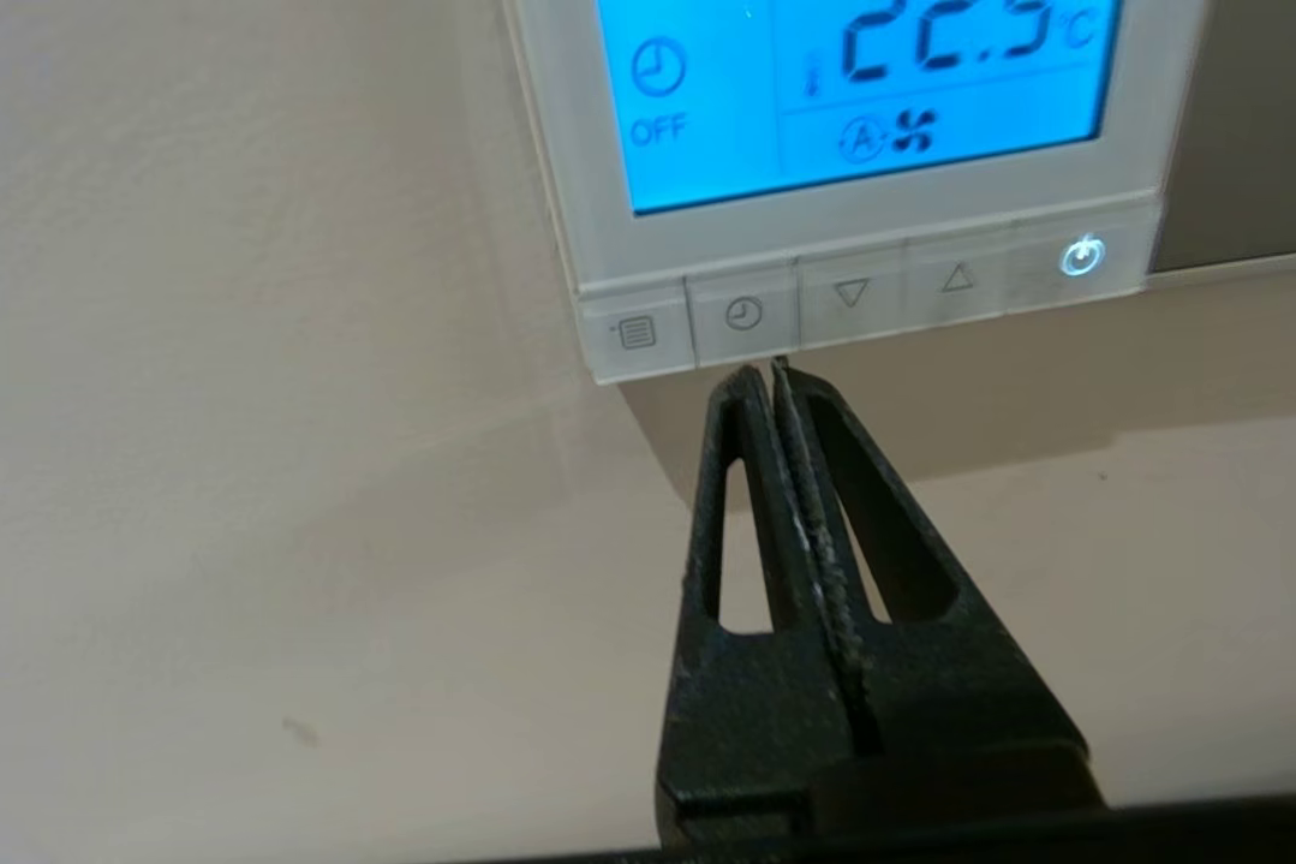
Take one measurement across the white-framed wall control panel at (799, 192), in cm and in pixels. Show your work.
True span: about 8.3 cm
Edge pixels: (550, 192), (1163, 192)
Span in pixels = 1163 - 550 = 613 px
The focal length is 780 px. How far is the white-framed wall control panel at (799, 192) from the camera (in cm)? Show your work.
Depth = focal length * true span / span in pixels = 780 * 8.3 / 613 = 10.6 cm
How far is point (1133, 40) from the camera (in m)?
0.09
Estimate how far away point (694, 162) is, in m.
0.10
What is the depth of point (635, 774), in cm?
19.9
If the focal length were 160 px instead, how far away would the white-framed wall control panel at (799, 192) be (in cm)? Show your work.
Depth = focal length * true span / span in pixels = 160 * 8.3 / 613 = 2.2 cm
